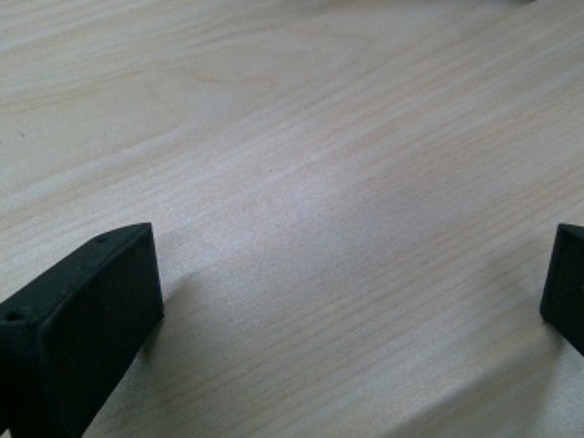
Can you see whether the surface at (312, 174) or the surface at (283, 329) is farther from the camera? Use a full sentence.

Of the surface at (312, 174) and the surface at (283, 329), the camera is farther from the surface at (312, 174).

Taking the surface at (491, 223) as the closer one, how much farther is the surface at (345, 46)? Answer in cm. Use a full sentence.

Relative to the surface at (491, 223), the surface at (345, 46) is further back by 3.6cm.

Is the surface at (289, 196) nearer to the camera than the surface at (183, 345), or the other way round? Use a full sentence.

Between the surface at (289, 196) and the surface at (183, 345), the nearer to the camera turns out to be the surface at (183, 345).

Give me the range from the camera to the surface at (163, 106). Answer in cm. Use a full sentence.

The distance between the camera and the surface at (163, 106) comes out to 13.9cm.

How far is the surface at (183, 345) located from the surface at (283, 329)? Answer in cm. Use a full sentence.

The surface at (283, 329) lies at a distance from the surface at (183, 345) of about 2.6cm.

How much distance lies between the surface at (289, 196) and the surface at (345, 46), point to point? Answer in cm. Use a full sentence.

distance from the surface at (289, 196) to the surface at (345, 46) is roughly 7.1cm

